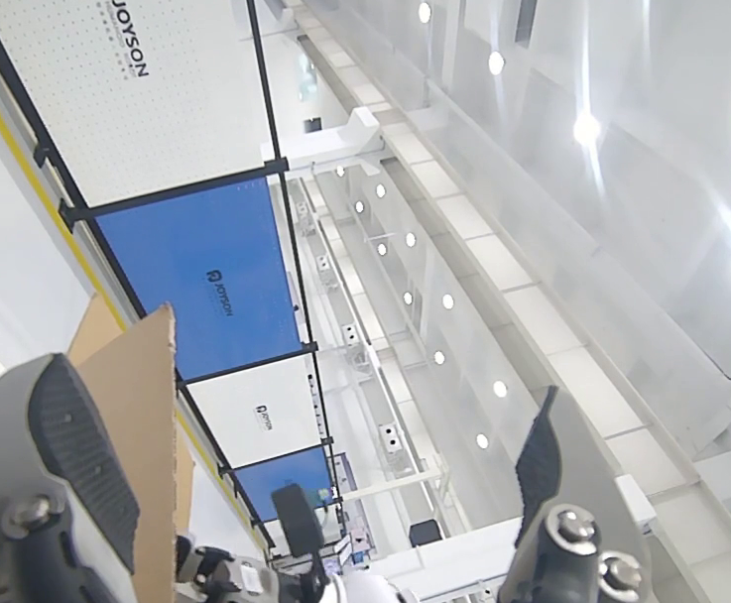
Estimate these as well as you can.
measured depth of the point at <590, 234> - 564.7 cm.
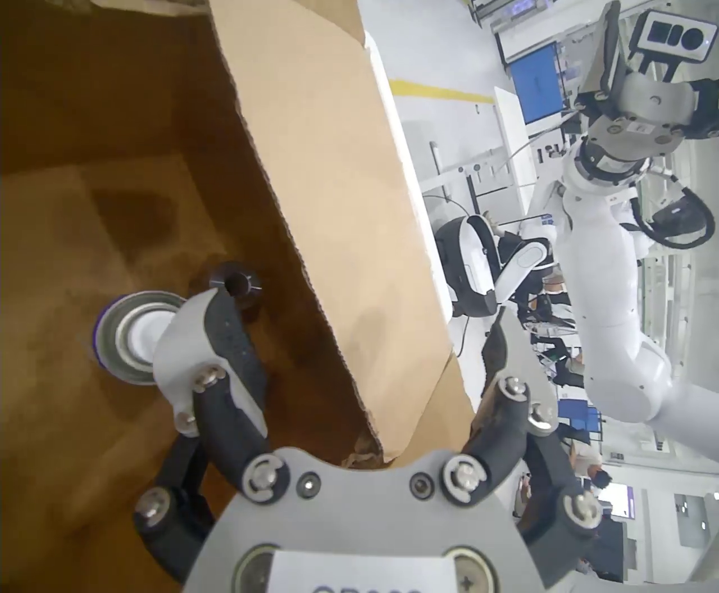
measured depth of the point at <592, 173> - 26.8 cm.
